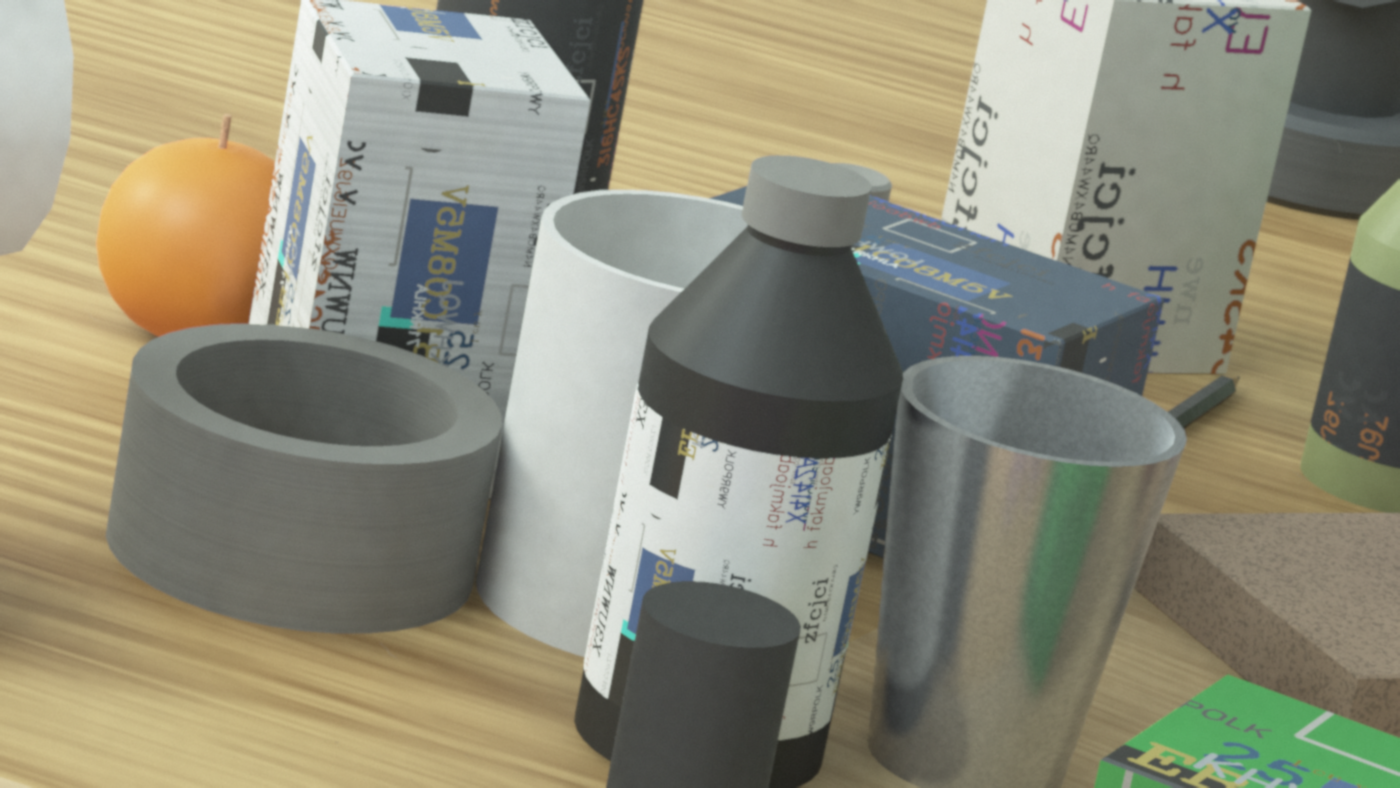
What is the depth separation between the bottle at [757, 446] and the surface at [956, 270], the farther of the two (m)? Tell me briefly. 0.21 m behind.
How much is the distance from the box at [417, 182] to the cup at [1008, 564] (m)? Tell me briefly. That's roughly 0.23 m.
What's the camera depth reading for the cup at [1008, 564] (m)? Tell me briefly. It's 1.19 m away.
